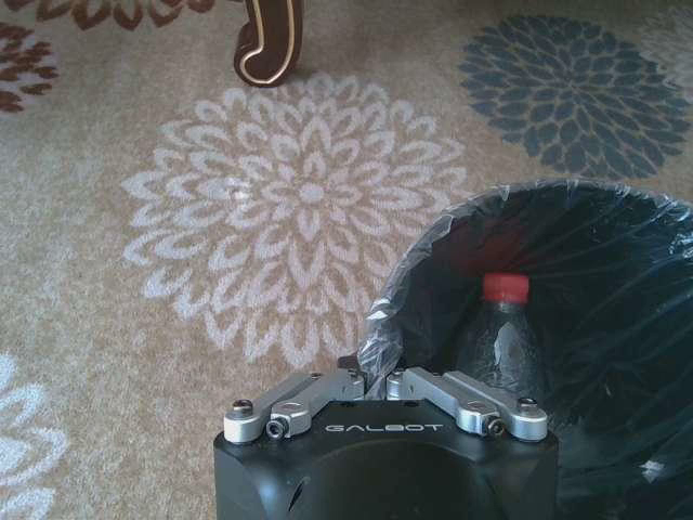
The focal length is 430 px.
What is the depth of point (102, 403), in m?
0.41
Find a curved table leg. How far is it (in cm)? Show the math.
Position in the image: (269, 42)
Edge pixels: (238, 43), (301, 43)
Apparent size = 301 - 238 = 63 px
Real size ≈ 8.9 cm
Depth = focal length × real size / apparent size = 430 × 8.9 / 63 = 60.7 cm
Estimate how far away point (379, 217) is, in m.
0.54
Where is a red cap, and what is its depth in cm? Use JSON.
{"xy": [506, 287], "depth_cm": 24.1}
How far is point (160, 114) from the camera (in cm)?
58.2
